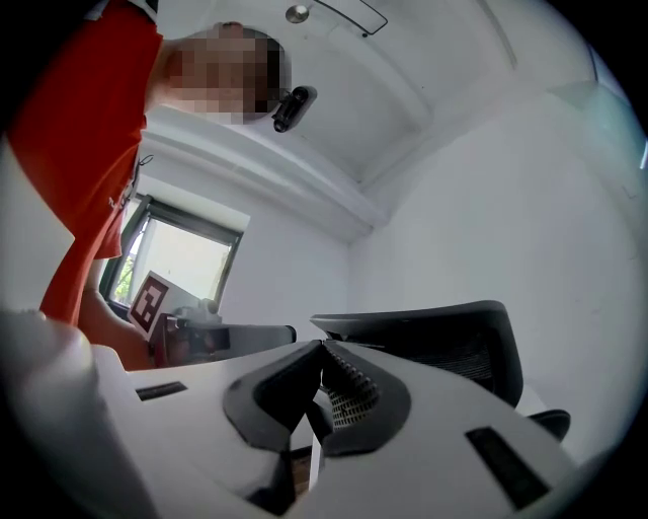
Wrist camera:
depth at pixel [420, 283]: 1037 mm
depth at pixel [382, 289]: 1281 mm
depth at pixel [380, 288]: 1300 mm
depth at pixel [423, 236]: 1121 mm
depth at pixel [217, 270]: 1239 mm
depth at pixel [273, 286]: 1097 mm
